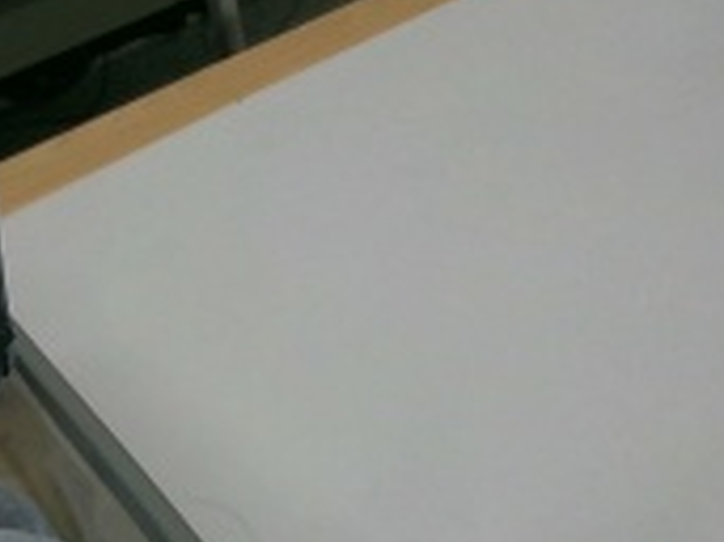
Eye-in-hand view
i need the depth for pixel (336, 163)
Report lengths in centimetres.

Around 43.7cm.

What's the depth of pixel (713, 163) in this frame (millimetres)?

The depth is 393mm.

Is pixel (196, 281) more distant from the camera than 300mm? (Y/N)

Y

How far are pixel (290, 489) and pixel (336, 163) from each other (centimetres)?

My estimate is 19.6cm.

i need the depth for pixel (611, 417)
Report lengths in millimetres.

287mm from the camera.

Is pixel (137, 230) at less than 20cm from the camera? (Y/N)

N

